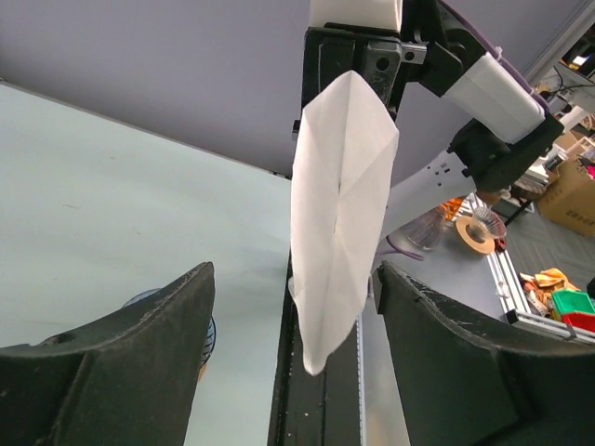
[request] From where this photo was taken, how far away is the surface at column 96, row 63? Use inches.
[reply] 29.3 inches
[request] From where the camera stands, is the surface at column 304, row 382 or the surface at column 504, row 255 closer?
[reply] The surface at column 304, row 382
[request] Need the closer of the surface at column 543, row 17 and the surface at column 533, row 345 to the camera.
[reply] The surface at column 533, row 345
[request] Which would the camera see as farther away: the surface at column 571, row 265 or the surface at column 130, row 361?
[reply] The surface at column 571, row 265
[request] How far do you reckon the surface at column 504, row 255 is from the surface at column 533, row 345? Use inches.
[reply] 41.1 inches
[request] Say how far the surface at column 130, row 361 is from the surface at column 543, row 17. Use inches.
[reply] 32.6 inches
